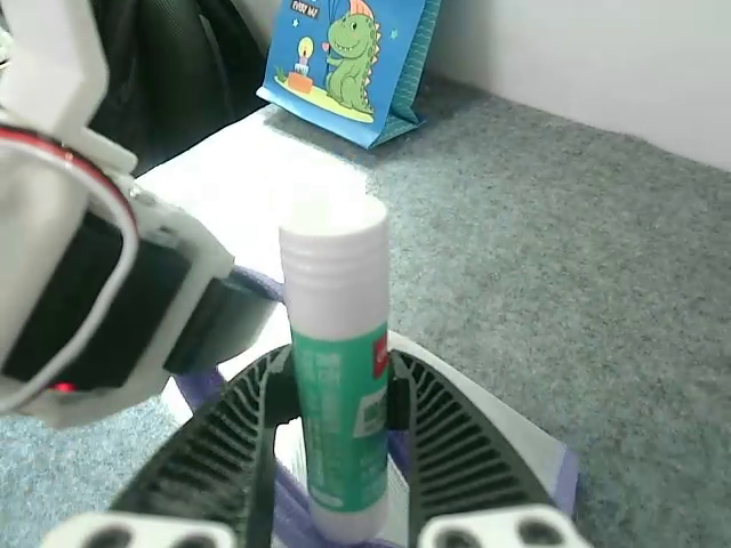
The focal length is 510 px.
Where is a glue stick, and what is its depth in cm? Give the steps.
Position in the image: (340, 411)
Opposite edges: (295, 368), (387, 368)
Size in the image = 387 − 295 = 92 px
True size ≈ 2.1 cm
Depth = focal length × true size ÷ size in the image = 510 × 2.1 ÷ 92 = 11.6 cm
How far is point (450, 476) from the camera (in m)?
0.087
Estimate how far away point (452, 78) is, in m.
0.568
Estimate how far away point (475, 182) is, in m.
0.461
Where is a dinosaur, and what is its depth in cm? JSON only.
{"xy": [354, 57], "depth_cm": 48.5}
